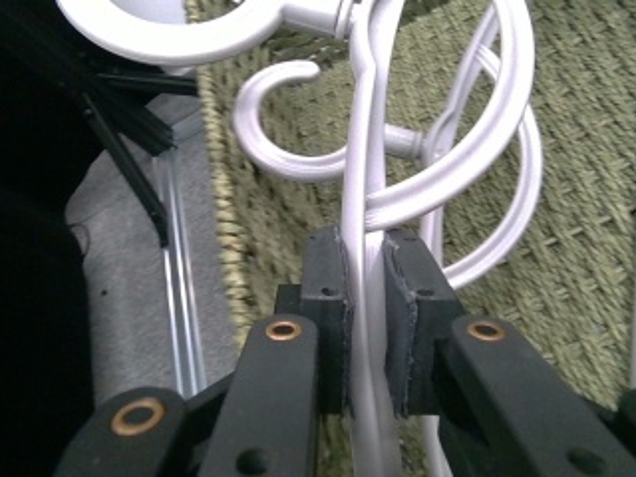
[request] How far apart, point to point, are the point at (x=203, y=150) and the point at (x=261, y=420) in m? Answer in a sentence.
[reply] In the real scene, the point at (x=203, y=150) and the point at (x=261, y=420) are separated by 1.251 m, point to point.
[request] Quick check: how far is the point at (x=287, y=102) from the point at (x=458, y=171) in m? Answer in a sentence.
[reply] The segment joining the point at (x=287, y=102) and the point at (x=458, y=171) has a length of 0.210 m.
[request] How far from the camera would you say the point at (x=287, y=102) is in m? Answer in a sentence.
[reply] The distance between the lens and the point at (x=287, y=102) is 0.284 m.
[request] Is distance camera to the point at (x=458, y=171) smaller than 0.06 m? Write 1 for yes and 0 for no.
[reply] 0
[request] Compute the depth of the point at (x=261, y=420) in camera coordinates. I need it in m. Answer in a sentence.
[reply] Along the camera's viewing axis, the point at (x=261, y=420) is 0.053 m out.
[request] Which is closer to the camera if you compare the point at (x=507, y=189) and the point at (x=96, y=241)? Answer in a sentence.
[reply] In the depth comparison of the point at (x=507, y=189) and the point at (x=96, y=241), the closer one is the point at (x=507, y=189).
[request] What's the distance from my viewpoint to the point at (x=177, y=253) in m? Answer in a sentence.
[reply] Relative to the camera, the point at (x=177, y=253) sits at a depth of 1.121 m.
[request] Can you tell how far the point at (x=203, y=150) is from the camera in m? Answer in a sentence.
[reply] Seen from the camera, the point at (x=203, y=150) lies at a depth of 1.231 m.
